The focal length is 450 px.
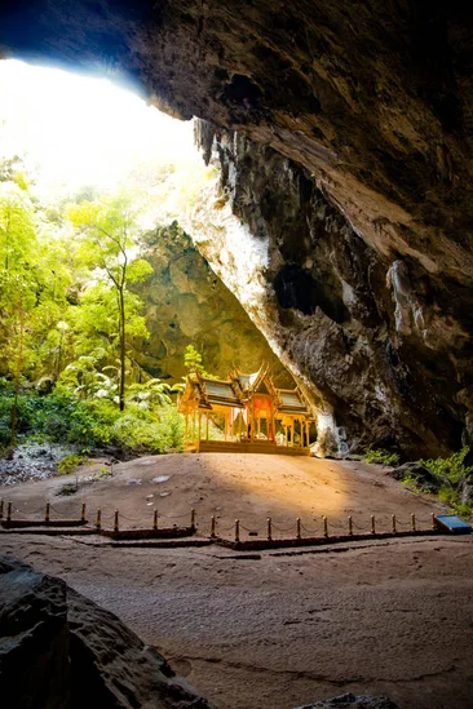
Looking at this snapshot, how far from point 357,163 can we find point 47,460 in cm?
1266

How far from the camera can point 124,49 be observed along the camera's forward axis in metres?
10.2

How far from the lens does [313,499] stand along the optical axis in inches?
479

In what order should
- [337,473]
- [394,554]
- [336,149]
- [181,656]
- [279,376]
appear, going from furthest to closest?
[279,376]
[337,473]
[336,149]
[394,554]
[181,656]

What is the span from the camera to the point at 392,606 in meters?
5.19

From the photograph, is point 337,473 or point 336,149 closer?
point 336,149

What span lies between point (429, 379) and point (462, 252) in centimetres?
675

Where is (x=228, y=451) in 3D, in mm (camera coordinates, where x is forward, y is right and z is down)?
(18449, -345, 3966)

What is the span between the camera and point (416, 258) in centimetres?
1247

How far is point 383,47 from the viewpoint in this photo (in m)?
7.33

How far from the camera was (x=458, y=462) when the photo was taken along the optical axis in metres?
15.6

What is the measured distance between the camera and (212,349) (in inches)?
1254

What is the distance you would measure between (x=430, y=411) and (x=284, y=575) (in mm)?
12800

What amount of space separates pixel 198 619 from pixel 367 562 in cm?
385

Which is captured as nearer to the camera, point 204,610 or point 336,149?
point 204,610

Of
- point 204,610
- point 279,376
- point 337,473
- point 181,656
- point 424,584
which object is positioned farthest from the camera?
point 279,376

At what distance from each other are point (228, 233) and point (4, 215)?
995 centimetres

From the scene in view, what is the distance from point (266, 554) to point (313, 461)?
9.51m

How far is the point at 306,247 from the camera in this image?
20151mm

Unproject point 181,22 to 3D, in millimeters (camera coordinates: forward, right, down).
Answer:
(8886, -1070, -6463)

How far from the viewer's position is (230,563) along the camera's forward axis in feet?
22.3

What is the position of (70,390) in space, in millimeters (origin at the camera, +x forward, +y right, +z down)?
(19866, -7309, 1595)

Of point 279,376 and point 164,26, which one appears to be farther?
point 279,376
